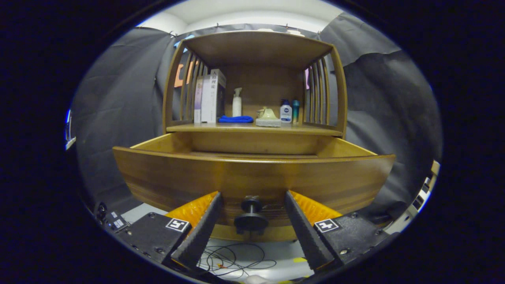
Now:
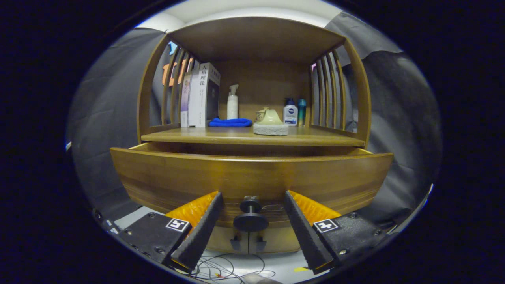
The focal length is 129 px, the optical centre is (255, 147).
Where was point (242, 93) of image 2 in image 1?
[245, 95]
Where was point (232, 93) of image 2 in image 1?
[237, 95]
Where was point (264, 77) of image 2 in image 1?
[264, 81]
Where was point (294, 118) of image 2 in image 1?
[289, 116]
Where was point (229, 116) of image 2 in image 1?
[234, 114]
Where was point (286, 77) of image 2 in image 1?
[282, 81]
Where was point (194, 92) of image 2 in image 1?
[206, 94]
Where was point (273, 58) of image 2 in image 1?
[271, 64]
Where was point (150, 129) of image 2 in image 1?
[172, 123]
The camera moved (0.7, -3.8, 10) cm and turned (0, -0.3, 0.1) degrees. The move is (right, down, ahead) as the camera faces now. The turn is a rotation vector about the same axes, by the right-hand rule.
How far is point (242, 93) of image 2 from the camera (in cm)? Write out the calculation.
Match in image 1: (245, 95)
Lens distortion: too large to triangulate
Estimated depth ≈ 53.2 cm
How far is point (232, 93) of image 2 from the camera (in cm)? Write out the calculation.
Match in image 1: (237, 95)
Lens distortion: too large to triangulate
Estimated depth ≈ 50.6 cm
